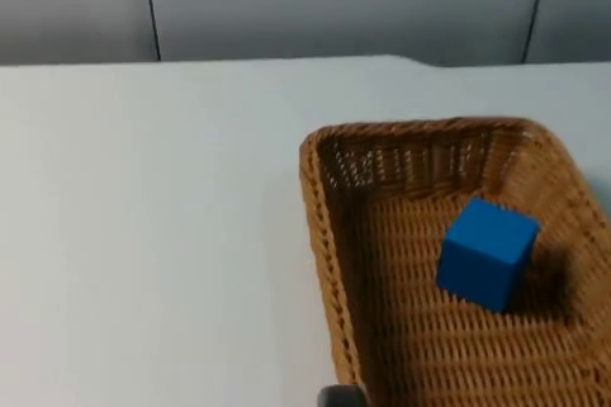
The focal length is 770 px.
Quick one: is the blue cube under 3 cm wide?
No.

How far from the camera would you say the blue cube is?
50.8 cm.

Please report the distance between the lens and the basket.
50.0 cm.

